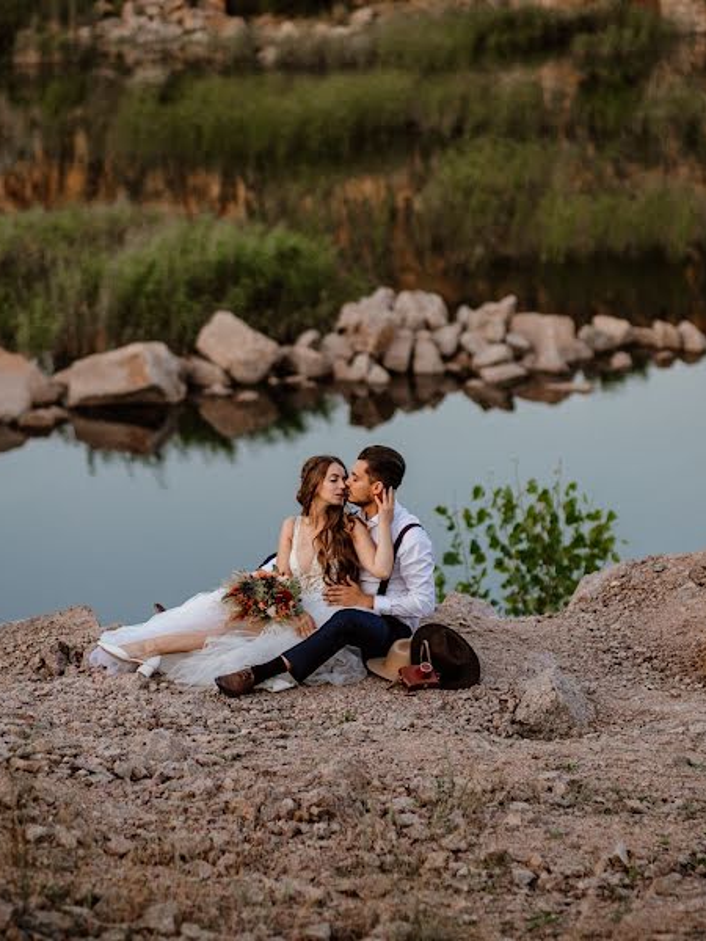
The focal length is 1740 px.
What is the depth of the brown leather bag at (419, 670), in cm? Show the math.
Endpoints: (424, 645), (424, 689)
Real size ~ 21.9 cm
Size in pixels = 689 - 645 = 44 px
Depth = focal length * real size / size in pixels = 1740 * 21.9 / 44 = 866.0 cm
